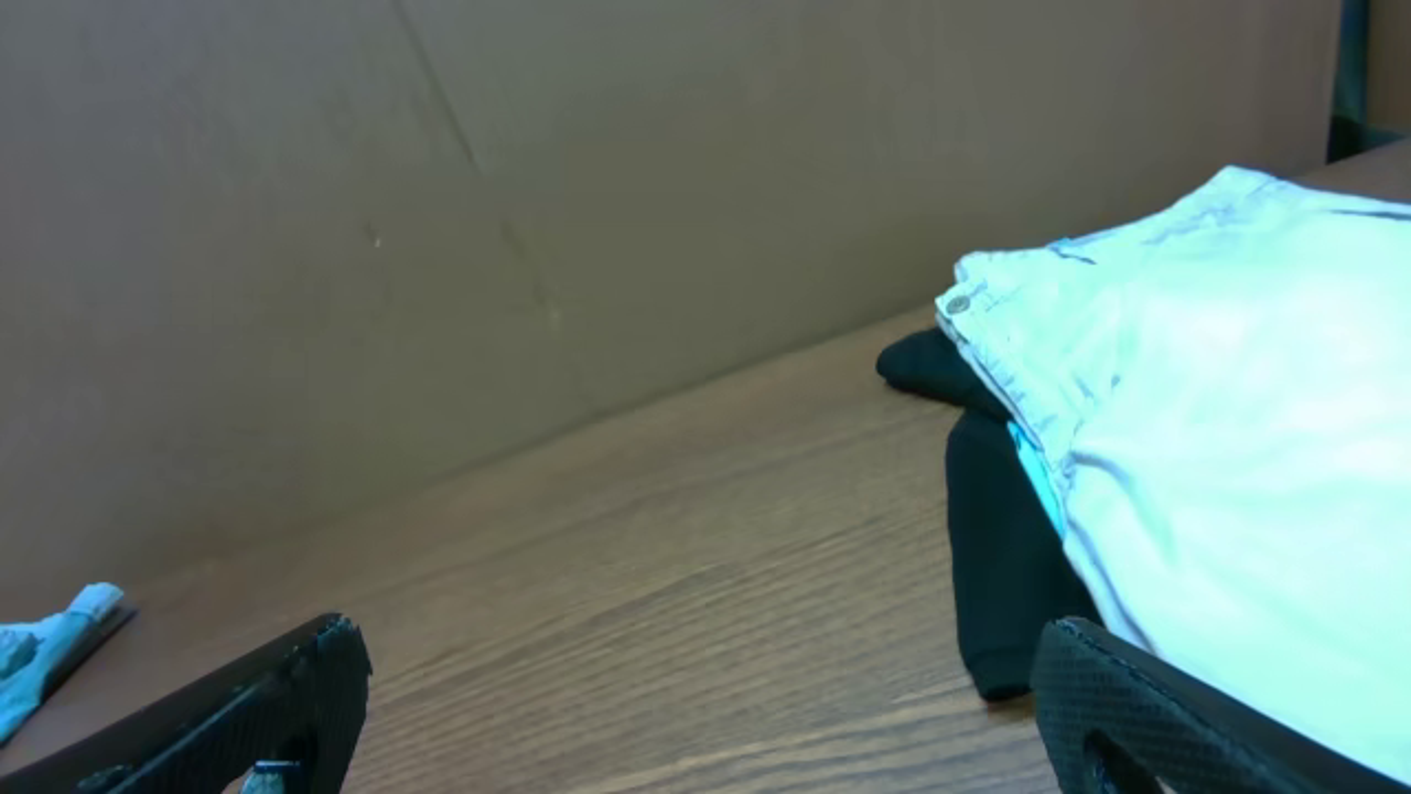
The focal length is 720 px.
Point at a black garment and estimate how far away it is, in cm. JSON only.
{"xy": [922, 367], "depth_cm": 48.8}
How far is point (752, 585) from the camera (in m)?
0.388
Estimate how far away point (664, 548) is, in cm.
44.7
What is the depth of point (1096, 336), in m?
0.386
